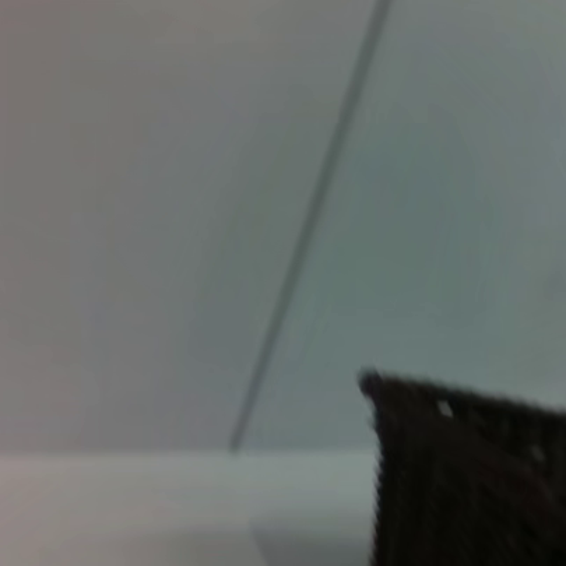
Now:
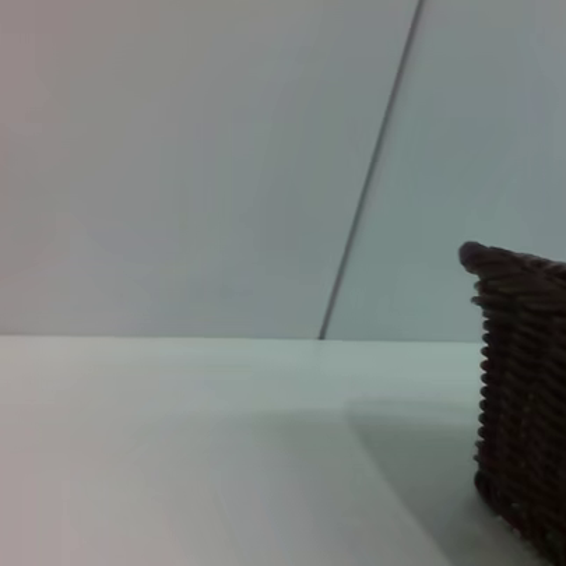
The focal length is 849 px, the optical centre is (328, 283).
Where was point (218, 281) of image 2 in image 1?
[133, 396]
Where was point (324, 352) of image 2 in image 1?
[237, 466]
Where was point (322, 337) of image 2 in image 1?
[235, 449]
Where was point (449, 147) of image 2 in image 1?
[357, 270]
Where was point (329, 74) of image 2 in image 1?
[244, 206]
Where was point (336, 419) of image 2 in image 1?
[242, 535]
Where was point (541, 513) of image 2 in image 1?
out of view
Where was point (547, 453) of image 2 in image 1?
out of view
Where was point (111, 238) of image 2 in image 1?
[28, 357]
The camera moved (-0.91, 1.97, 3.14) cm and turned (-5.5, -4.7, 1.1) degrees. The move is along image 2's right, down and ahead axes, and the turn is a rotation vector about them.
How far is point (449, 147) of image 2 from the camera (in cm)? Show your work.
In image 1: (357, 270)
Lens distortion: small
With the camera's turn undone = (357, 270) rotated by (5.5, 4.7, -1.1) degrees = (426, 186)
Parallax in y = 186 − 147 = 39 px
Pixels from centre = 186 − 283 = -97 px
Depth = (focal length × move down − pixels from centre × move ahead) ÷ parallax = (849 × 1.97 − (-97) × 3.14) ÷ 39 = (1672.53 − (-304.58)) ÷ 39 = 1977.11 ÷ 39 = 50.7 cm
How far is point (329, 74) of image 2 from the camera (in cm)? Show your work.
In image 1: (244, 206)
Lens distortion: small
With the camera's turn undone = (244, 206) rotated by (5.5, 4.7, -1.1) degrees = (311, 124)
Parallax in y = 124 − 74 = 50 px
Pixels from centre = 124 − 283 = -159 px
Depth = (focal length × move down − pixels from centre × move ahead) ÷ parallax = (849 × 1.97 − (-159) × 3.14) ÷ 50 = (1672.53 − (-499.26)) ÷ 50 = 2171.79 ÷ 50 = 43.4 cm
